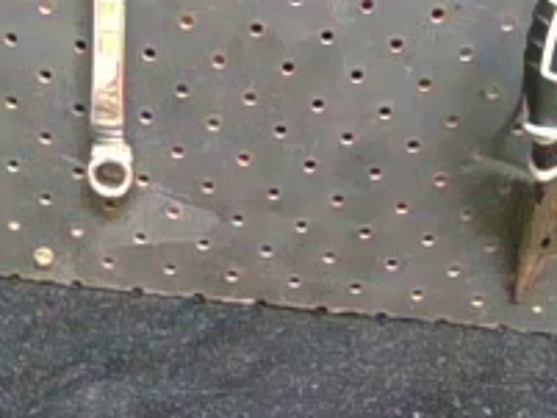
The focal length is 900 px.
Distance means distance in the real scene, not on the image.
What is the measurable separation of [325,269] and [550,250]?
9.1cm

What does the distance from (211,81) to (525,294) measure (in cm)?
16.0

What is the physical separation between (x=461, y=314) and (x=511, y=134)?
84 mm

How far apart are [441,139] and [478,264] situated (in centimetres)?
5.9

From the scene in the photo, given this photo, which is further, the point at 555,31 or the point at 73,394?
the point at 73,394

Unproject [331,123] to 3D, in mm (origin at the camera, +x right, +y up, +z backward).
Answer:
(20, 33, -351)

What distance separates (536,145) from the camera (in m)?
0.318

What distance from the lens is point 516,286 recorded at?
0.378 metres

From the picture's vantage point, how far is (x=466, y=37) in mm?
334

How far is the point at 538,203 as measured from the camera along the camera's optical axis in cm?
34.3

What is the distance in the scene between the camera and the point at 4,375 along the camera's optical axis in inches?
13.11

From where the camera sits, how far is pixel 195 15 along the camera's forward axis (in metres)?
0.333

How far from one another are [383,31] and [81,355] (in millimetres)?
169

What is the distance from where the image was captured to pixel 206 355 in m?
0.355

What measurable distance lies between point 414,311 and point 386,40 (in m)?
0.121

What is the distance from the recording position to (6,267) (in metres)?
0.382

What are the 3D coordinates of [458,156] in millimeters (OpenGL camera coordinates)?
(71, 21, -355)

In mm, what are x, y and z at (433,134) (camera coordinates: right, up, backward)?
(60, 29, -351)

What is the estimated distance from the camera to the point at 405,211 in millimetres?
367
